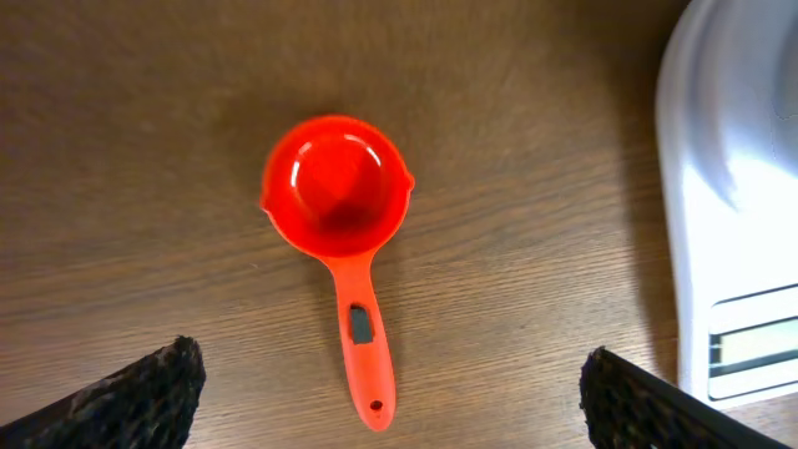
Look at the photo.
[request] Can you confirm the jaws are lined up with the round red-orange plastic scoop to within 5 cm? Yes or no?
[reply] yes
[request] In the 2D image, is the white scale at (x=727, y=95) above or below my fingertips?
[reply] above
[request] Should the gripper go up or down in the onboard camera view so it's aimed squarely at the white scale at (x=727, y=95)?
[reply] up
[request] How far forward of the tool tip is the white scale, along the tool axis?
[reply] 10.3 cm
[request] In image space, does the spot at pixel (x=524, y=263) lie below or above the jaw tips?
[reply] above
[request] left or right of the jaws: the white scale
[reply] right
